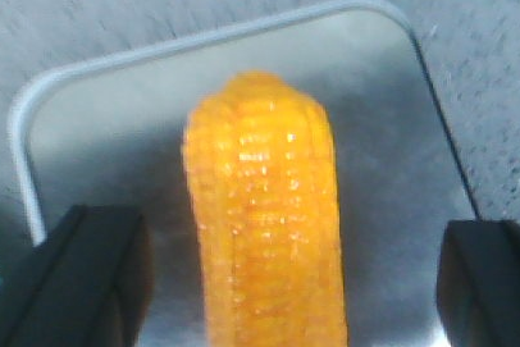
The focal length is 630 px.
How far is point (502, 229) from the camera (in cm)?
10.7
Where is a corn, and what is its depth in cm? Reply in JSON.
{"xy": [260, 154], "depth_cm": 16.3}
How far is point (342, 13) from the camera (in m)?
0.224
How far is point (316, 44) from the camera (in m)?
0.220
